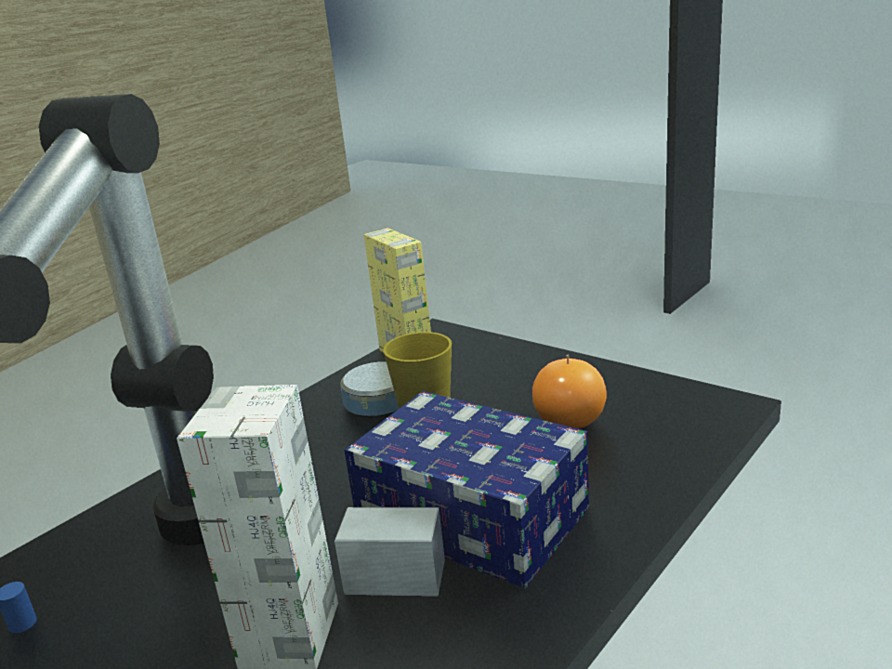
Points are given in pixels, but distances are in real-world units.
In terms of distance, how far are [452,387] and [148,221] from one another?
450 mm

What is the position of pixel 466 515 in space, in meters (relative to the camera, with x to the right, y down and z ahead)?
(0.017, 0.150, 0.665)

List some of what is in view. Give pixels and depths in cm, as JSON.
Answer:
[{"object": "cylinder", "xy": [17, 607], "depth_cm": 66.0}, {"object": "cup", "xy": [419, 371], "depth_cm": 86.0}]

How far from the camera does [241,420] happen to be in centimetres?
53.9

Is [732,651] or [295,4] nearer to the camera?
[732,651]

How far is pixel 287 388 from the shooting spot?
0.58m

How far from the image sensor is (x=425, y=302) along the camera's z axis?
1.03 metres

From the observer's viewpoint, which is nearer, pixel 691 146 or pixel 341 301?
pixel 691 146

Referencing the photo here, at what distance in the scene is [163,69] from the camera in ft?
13.79

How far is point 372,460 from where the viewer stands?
27.87 inches

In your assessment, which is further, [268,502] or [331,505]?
[331,505]

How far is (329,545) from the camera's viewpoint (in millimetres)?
735

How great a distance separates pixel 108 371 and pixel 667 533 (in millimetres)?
3151

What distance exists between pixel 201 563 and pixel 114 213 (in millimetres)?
320

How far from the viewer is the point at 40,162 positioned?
1.937 ft

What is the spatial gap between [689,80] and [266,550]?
9.818 ft

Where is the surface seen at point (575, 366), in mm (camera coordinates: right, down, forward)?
(139, 34, 858)

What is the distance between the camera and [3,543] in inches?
92.48
